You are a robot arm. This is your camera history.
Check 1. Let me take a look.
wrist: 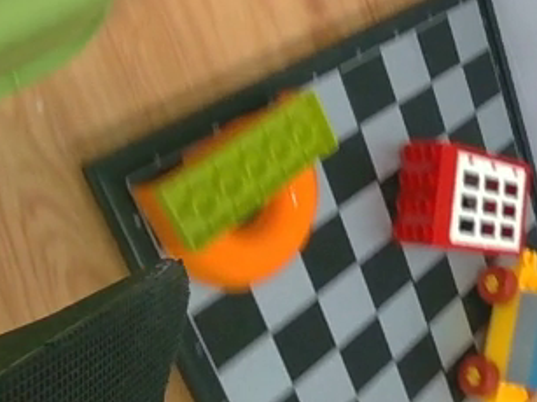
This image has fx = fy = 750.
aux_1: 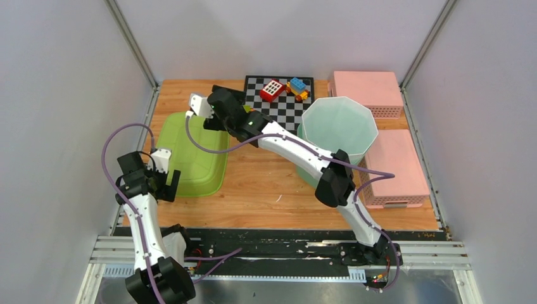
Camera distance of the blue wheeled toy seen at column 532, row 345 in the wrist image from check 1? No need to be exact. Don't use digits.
nineteen inches
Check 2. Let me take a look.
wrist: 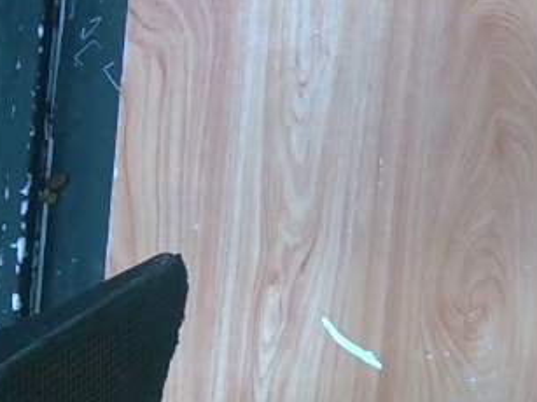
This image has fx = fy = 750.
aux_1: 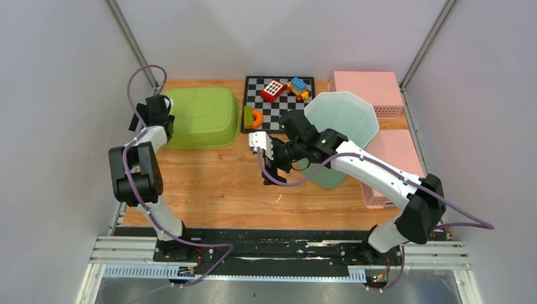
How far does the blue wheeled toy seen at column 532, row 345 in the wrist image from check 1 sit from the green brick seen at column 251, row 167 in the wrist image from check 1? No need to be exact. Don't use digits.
ten inches
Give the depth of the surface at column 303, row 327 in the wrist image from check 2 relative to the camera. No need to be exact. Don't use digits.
thirteen inches
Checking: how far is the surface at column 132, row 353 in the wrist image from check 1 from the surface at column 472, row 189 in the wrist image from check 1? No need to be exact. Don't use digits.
fourteen inches
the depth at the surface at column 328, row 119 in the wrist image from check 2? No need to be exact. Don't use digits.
thirteen inches
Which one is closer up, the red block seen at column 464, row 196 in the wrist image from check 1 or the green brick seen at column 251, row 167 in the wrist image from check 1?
the green brick
